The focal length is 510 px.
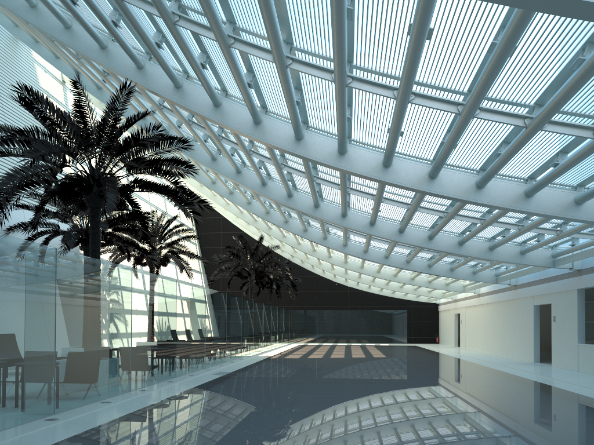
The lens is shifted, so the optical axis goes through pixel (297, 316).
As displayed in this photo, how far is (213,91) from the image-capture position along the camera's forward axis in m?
10.1

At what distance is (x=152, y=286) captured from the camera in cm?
1202

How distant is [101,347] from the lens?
9532 millimetres

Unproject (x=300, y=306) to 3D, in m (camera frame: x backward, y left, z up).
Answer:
(-41.55, -0.26, 0.80)

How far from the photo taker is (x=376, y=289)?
40.4 metres

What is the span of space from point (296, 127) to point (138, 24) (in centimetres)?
322

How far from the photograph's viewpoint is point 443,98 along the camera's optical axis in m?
7.31

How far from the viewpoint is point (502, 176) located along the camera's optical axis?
1027cm

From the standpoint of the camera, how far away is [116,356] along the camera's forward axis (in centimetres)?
1012

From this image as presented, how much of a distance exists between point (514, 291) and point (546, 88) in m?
16.5

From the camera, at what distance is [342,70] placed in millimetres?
7039

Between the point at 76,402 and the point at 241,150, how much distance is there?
8012 millimetres

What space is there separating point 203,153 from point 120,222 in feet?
11.9

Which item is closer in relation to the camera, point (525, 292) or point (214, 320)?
point (214, 320)

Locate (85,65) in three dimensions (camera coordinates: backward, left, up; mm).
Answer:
(-14792, 6184, 7359)

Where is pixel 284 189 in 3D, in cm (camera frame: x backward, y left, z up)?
(-1670, 41, 419)

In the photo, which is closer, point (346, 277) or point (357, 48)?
point (357, 48)

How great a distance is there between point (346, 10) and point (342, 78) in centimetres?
151

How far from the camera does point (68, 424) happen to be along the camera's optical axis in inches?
290

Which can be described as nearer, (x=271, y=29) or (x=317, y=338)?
(x=271, y=29)

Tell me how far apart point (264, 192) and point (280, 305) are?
82.5ft

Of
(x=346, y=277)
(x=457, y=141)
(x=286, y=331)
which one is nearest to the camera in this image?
(x=457, y=141)

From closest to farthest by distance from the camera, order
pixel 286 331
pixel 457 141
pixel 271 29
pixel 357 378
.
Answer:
pixel 271 29 < pixel 457 141 < pixel 357 378 < pixel 286 331
